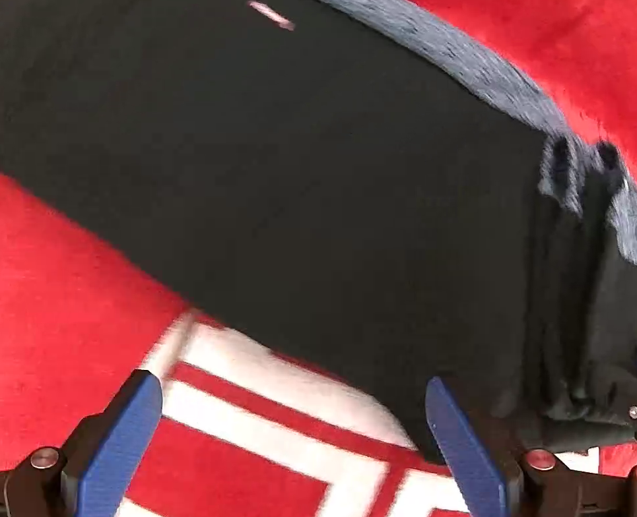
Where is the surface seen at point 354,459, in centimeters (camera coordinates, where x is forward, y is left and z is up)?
(15.9, -1.6, -8.5)

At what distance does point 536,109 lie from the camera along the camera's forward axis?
0.214m

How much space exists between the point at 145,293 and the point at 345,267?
0.080m

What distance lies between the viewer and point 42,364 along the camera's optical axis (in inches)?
5.06

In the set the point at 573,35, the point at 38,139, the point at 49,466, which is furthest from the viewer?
the point at 573,35

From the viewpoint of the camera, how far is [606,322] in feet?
0.605

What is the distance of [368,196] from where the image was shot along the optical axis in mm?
162

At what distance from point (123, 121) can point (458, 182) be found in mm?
147

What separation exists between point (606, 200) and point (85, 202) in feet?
0.836

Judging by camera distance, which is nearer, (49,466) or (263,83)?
(49,466)

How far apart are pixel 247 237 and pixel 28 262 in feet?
0.294

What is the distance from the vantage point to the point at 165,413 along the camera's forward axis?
0.149 metres

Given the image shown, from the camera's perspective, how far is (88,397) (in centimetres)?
13.5

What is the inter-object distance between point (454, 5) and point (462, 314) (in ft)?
0.737

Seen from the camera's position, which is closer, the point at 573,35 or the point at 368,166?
the point at 368,166

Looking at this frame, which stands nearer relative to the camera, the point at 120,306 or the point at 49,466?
the point at 49,466

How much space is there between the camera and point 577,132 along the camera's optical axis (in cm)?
26.4

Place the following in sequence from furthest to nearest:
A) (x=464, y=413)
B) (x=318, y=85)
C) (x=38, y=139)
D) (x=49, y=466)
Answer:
(x=318, y=85) > (x=38, y=139) > (x=464, y=413) > (x=49, y=466)

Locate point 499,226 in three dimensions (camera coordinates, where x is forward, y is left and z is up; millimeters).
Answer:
(183, -87, 16)

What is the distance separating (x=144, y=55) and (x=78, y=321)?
113mm

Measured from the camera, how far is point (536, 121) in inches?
8.42

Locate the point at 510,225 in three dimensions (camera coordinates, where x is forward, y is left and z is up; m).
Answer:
(0.187, -0.095, 0.017)

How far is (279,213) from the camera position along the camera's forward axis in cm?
15.2
